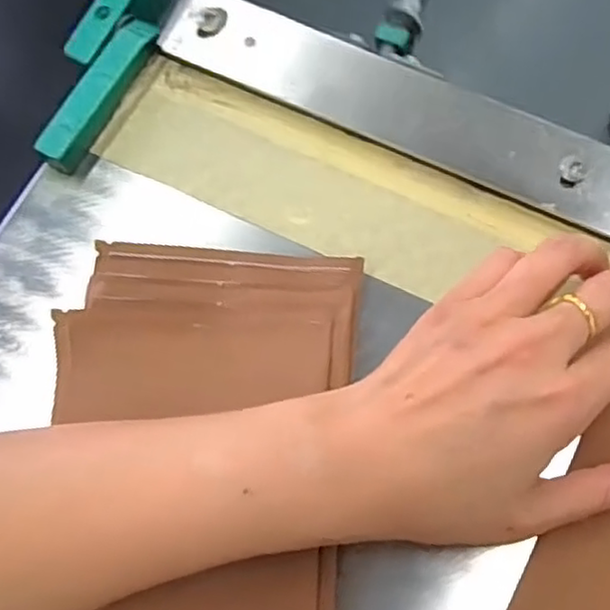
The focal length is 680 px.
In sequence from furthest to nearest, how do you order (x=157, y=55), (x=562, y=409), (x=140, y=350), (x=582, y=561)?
(x=157, y=55) → (x=140, y=350) → (x=582, y=561) → (x=562, y=409)

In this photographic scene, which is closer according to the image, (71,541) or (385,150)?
(71,541)

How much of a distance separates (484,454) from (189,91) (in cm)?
23.1

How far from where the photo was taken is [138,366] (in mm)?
293

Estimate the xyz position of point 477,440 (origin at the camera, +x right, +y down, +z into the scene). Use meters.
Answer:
(0.057, 0.045, 0.217)

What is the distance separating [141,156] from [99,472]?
16.6 centimetres

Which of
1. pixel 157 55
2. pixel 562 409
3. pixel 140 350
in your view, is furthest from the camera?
pixel 157 55

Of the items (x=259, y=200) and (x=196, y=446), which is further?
(x=259, y=200)

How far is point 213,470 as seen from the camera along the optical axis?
22.6cm

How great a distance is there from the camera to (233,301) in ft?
0.98

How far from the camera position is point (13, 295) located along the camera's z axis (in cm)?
32.7

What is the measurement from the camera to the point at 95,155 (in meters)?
0.35

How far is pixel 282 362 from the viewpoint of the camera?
281mm

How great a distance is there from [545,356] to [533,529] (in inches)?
2.52

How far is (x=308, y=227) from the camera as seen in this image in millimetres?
315

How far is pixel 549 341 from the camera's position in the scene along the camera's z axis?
0.741 feet

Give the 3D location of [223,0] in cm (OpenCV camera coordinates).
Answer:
(-3.5, -14.1, 35.6)

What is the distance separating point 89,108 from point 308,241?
0.12 m

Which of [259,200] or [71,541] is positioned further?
[259,200]

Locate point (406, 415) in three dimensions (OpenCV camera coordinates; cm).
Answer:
(3.4, 3.7, 22.4)

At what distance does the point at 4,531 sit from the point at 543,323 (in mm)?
193

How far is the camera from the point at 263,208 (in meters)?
0.32

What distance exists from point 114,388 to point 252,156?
0.12m
